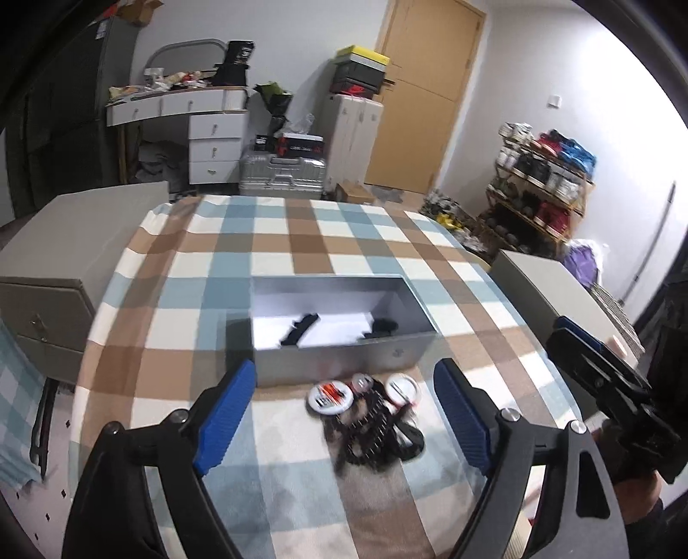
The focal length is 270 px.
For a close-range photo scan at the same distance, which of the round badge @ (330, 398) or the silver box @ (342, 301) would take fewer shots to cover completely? The round badge
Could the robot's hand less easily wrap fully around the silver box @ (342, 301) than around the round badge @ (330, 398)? Yes
